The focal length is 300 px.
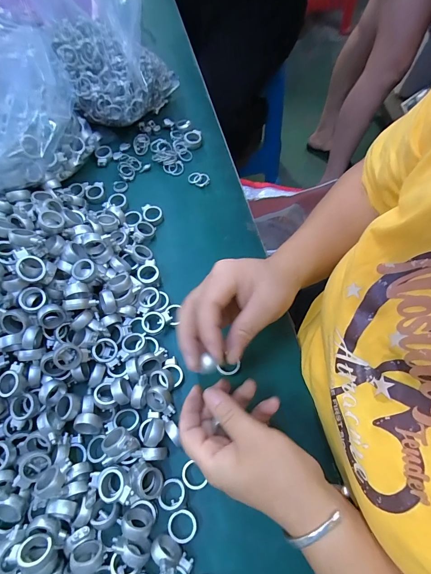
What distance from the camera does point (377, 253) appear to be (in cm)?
21.6

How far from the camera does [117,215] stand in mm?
382

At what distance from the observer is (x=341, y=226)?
31.1 centimetres

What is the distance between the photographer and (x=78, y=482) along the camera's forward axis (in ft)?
0.798

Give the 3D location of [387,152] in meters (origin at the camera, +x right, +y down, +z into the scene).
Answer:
(0.146, -0.112, 0.277)

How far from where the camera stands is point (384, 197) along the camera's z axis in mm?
291

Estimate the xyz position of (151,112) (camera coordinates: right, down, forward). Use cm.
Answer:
(-10.2, -26.7, 49.5)

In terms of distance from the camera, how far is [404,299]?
0.198 m

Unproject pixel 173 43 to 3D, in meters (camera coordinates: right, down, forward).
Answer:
(-0.073, -0.397, 0.543)

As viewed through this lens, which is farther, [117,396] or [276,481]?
[117,396]

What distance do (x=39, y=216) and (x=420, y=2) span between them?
98.5cm

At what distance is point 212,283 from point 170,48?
1.614 ft

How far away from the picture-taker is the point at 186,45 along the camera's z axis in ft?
1.787

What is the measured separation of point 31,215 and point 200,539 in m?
0.369

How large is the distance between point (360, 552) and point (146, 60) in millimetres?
565

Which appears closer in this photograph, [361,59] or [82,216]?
[82,216]

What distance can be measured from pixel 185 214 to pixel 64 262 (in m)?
0.172

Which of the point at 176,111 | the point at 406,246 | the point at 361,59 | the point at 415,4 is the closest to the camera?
the point at 406,246

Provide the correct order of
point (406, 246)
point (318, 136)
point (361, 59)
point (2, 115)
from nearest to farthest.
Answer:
point (406, 246) < point (2, 115) < point (361, 59) < point (318, 136)

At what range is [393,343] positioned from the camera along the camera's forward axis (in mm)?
189

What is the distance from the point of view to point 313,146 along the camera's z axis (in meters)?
1.330

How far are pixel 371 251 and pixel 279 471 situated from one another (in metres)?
0.163

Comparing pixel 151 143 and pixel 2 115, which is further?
pixel 151 143
